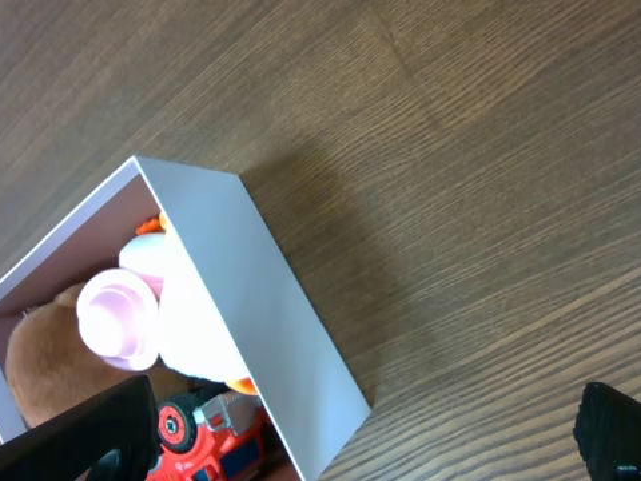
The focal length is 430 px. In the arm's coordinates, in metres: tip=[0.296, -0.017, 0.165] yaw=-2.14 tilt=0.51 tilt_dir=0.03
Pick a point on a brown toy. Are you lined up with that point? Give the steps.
Brown toy: at (55, 372)
Going straight down, the gripper lands at: (463, 292)
Gap right in the image ~ -0.239 m
Gap up in the image ~ -0.051 m
Image right, in the arm's axes = (cos(yaw), sin(yaw)) = (cos(-2.14), sin(-2.14)) = (-0.539, -0.842)
Image up, in the arm's axes = (-sin(yaw), cos(yaw)) = (0.842, -0.539)
Move = gap right * image right + gap up * image up = -0.239 * (-0.539, -0.842) + (-0.051) * (0.842, -0.539) = (0.086, 0.229) m
Goal = tip + move = (0.296, -0.017) + (0.086, 0.229) = (0.382, 0.212) m
Distance to move = sqrt(0.086**2 + 0.229**2) = 0.245 m
Lined up (within 0.02 m)? 0.245 >= 0.02, so no
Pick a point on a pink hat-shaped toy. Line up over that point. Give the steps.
Pink hat-shaped toy: at (118, 305)
Going straight down, the gripper lands at: (463, 292)
Gap right in the image ~ -0.203 m
Gap up in the image ~ -0.009 m
Image right, in the arm's axes = (cos(yaw), sin(yaw)) = (cos(-2.14), sin(-2.14)) = (-0.539, -0.842)
Image up, in the arm's axes = (-sin(yaw), cos(yaw)) = (0.842, -0.539)
Move = gap right * image right + gap up * image up = -0.203 * (-0.539, -0.842) + (-0.009) * (0.842, -0.539) = (0.102, 0.176) m
Goal = tip + move = (0.296, -0.017) + (0.102, 0.176) = (0.398, 0.159) m
Distance to move = sqrt(0.102**2 + 0.176**2) = 0.203 m
Lined up already (within 0.02 m)? 0.203 >= 0.02, so no
